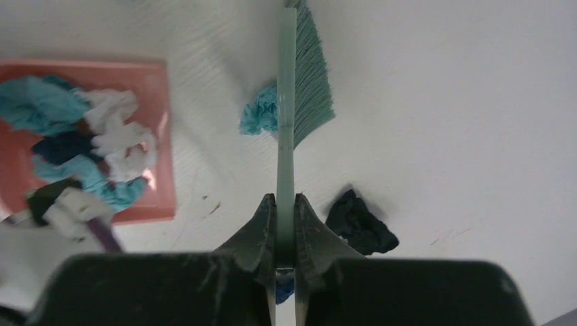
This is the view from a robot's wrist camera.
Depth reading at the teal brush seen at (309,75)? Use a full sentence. Seen from the camera, the teal brush seen at (309,75) lies at a depth of 9.8 inches.
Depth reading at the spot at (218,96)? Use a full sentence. Seen from the camera, the spot at (218,96) lies at a depth of 9.8 inches.
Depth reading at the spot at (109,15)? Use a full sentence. Seen from the camera, the spot at (109,15) lies at a depth of 8.4 inches.
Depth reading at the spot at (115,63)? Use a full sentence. Seen from the camera, the spot at (115,63) lies at a depth of 9.0 inches.
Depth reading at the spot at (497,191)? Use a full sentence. Seen from the camera, the spot at (497,191) lies at a depth of 13.3 inches.
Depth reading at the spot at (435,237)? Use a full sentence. Seen from the camera, the spot at (435,237) lies at a depth of 14.0 inches.
